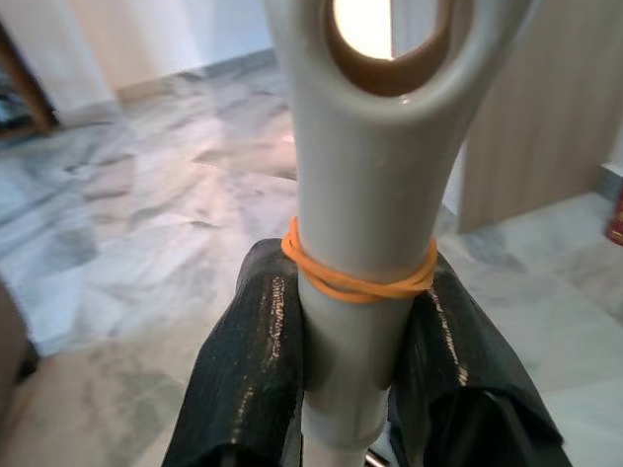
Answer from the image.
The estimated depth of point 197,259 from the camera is 1.225 m.
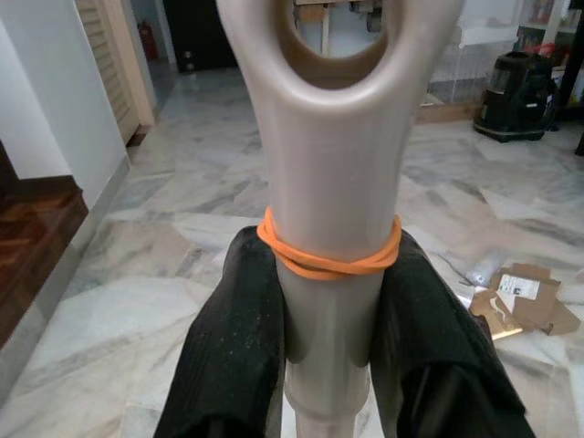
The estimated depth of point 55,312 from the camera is 1.127 m.
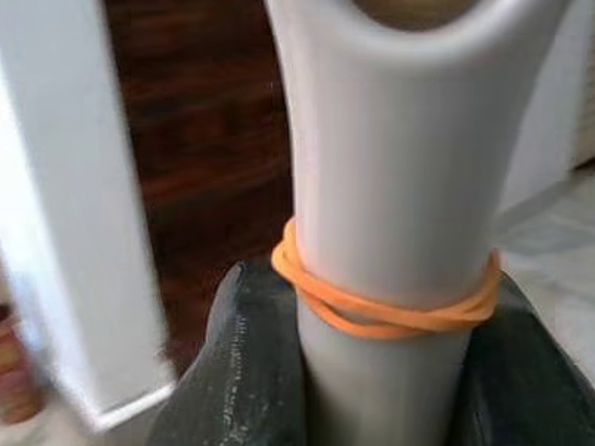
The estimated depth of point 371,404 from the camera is 0.067 m.
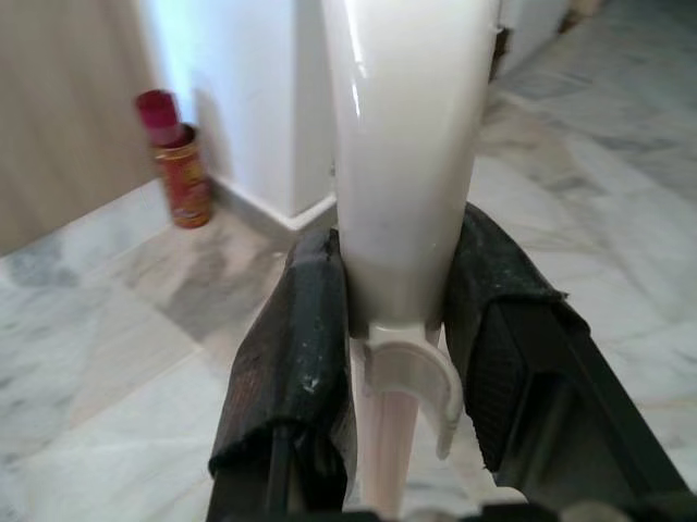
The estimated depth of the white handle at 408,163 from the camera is 0.063 m.
